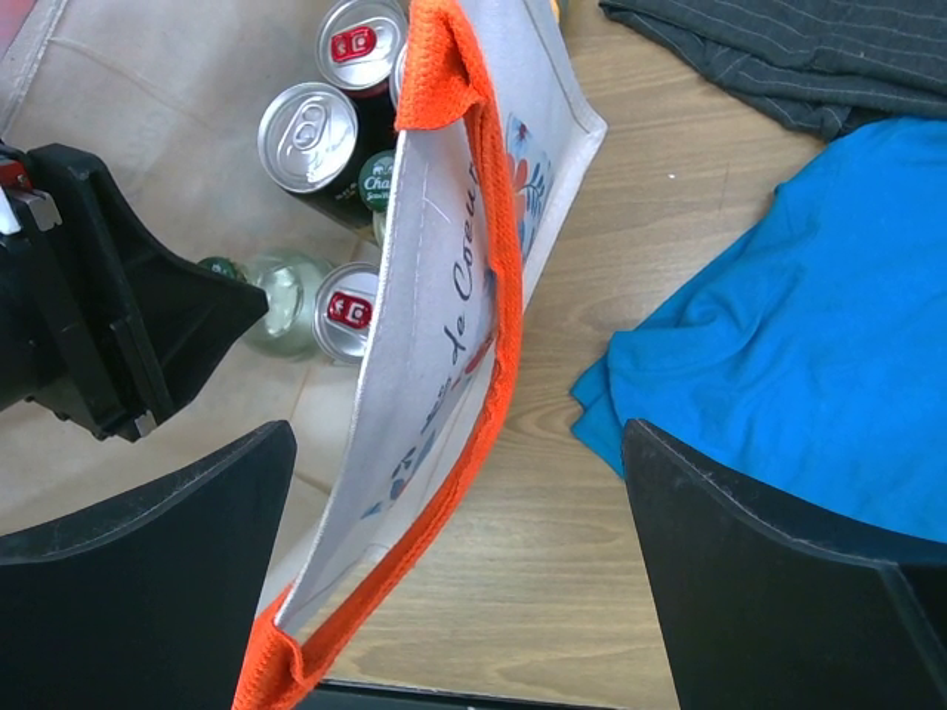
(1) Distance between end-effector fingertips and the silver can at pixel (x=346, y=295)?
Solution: 0.160 m
